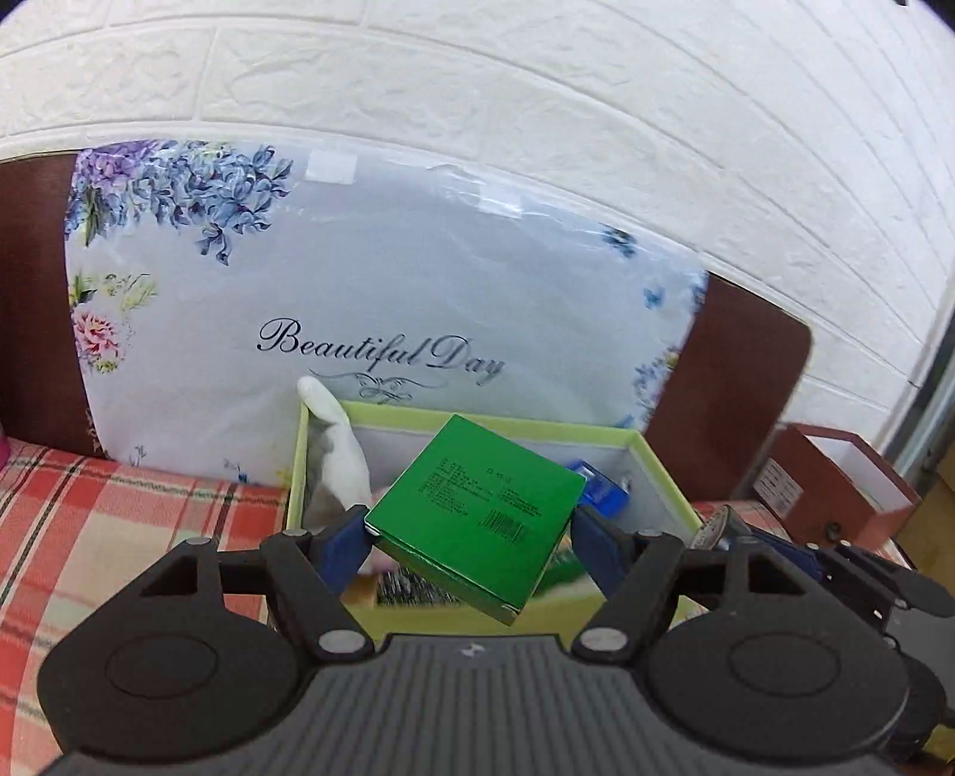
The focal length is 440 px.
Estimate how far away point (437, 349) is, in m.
0.305
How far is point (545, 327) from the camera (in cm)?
31.3
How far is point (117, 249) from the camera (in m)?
0.209
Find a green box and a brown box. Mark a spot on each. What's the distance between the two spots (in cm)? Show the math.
Green box: at (476, 516), depth ≈ 14.5 cm
Brown box: at (830, 489), depth ≈ 39.2 cm
Difference across the image ≈ 43.1 cm
Depth difference = 39.2 − 14.5 = 24.7 cm
Straight-line distance = √(difference across the image² + depth difference²) = √(43.1² + 24.7²) = 49.7 cm
